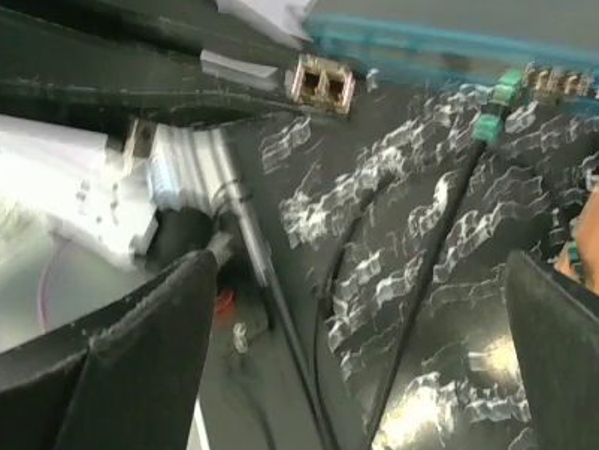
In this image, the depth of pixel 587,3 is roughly 24 centimeters.
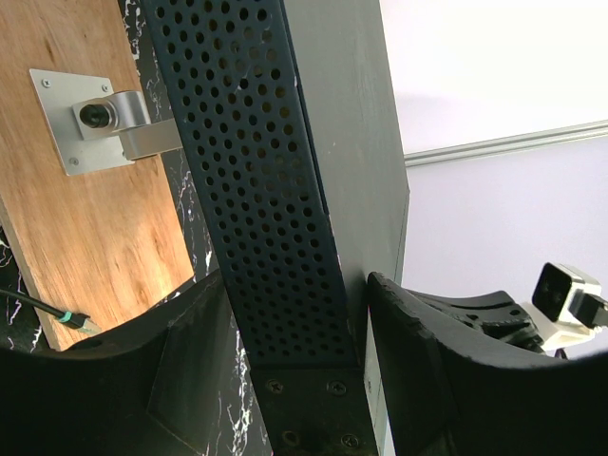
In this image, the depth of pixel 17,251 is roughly 31 centimeters.
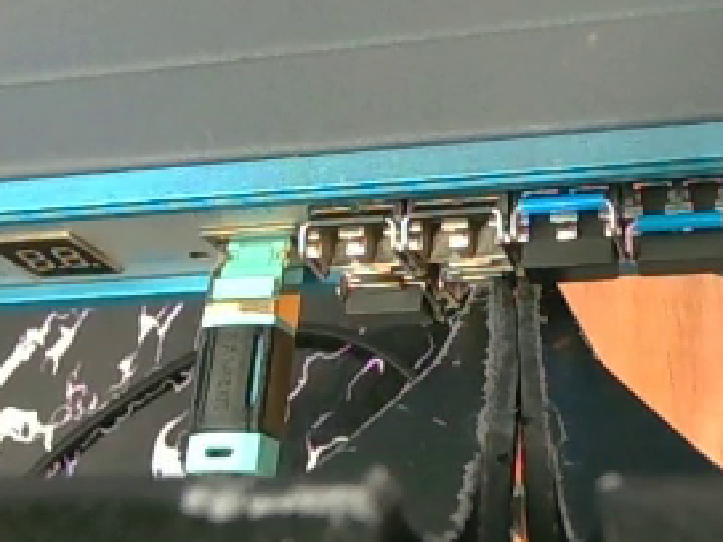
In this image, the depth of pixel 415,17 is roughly 14 centimeters.
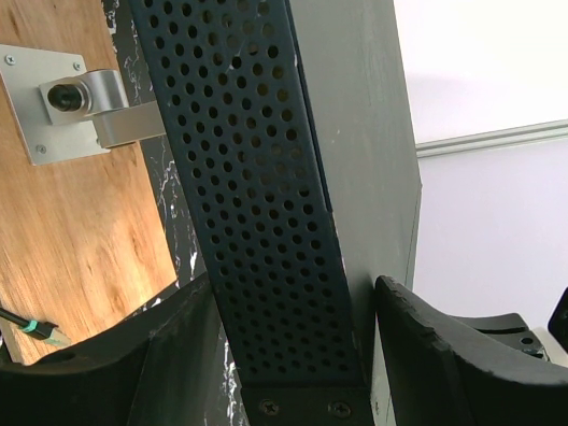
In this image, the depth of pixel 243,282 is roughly 12 centimeters.
